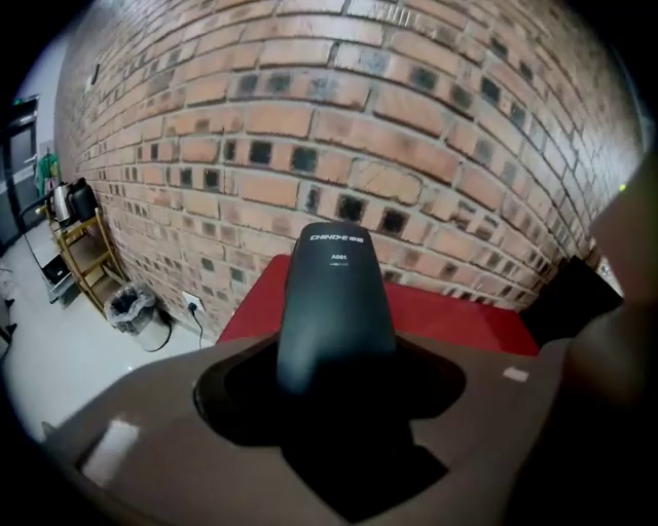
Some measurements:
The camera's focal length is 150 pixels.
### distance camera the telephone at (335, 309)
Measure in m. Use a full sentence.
The distance from the camera to the telephone at (335, 309) is 0.094 m.

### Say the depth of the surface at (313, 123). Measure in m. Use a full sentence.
The camera depth at the surface at (313, 123) is 0.155 m.

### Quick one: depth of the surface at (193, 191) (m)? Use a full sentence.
The distance from the camera to the surface at (193, 191) is 0.210 m.

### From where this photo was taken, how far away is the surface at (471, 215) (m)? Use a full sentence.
The camera sees the surface at (471, 215) at a depth of 0.186 m.

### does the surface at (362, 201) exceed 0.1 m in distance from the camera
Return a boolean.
true

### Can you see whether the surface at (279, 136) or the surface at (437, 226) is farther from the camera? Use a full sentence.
In terms of distance to the camera, between the surface at (279, 136) and the surface at (437, 226) the larger belongs to the surface at (437, 226).

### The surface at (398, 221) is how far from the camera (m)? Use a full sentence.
The distance from the camera to the surface at (398, 221) is 0.207 m.

